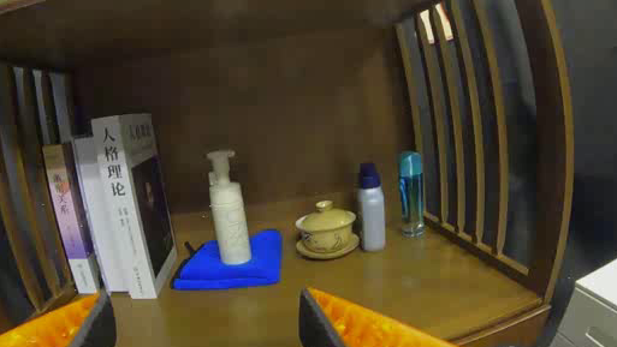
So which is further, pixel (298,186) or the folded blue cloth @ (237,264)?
Pixel (298,186) sits farther back.
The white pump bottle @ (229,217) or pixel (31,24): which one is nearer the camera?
Pixel (31,24) is closest.
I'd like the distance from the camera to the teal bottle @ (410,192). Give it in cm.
55.9 centimetres or so.
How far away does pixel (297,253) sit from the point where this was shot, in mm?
Its depth is about 549 millimetres.
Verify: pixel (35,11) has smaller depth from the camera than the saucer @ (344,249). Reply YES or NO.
YES
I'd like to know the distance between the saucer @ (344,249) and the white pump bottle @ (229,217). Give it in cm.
Just about 16.2 centimetres.
